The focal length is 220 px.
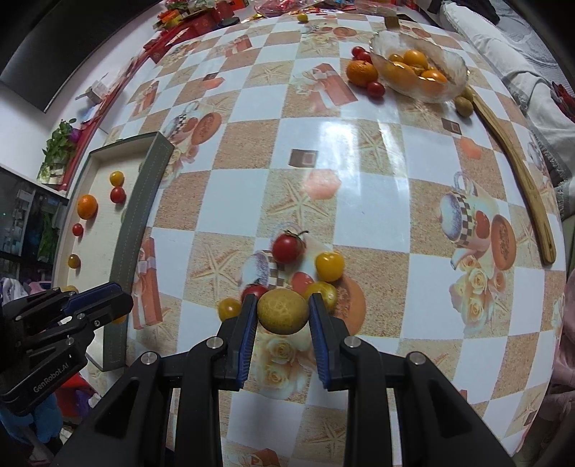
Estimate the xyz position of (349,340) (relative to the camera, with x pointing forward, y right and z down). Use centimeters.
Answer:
(7.9, 2.7, 3.8)

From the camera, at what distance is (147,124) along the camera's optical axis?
27.5cm

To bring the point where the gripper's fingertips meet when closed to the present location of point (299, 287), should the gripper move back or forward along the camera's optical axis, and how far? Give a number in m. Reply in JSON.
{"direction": "forward", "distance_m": 0.037}

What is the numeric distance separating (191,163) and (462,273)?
11.32 inches

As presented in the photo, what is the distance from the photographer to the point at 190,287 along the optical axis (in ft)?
0.617

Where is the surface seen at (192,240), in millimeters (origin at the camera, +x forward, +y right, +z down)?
(198, -85, -5)

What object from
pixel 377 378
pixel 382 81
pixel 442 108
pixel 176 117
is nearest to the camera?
pixel 377 378

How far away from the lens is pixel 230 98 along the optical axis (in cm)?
23.5

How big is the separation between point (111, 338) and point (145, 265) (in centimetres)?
9.6

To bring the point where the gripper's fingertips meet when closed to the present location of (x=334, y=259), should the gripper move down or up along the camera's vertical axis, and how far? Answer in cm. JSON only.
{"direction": "up", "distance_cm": 2.6}

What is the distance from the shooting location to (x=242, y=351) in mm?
77

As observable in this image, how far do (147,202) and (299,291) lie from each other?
0.194 m

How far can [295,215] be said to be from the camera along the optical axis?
18.0cm

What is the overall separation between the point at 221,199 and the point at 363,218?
12.8 centimetres

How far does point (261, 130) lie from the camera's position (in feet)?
0.685

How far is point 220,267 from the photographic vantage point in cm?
18.5

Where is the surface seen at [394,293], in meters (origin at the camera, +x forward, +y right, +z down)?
(0.148, 0.084, 0.036)

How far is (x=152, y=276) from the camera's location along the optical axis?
0.663 ft

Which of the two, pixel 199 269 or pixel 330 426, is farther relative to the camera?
pixel 199 269

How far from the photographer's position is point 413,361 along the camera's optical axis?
64 millimetres

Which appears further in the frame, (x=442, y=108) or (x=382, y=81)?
(x=382, y=81)

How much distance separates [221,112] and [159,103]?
6.72 inches

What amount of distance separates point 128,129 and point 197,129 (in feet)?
0.624

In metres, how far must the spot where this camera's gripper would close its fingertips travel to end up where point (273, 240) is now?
0.065

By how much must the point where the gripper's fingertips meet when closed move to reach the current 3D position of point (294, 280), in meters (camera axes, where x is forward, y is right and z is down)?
(0.039, 0.009, -0.009)

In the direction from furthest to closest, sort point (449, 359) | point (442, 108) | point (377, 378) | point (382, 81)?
point (382, 81), point (442, 108), point (449, 359), point (377, 378)
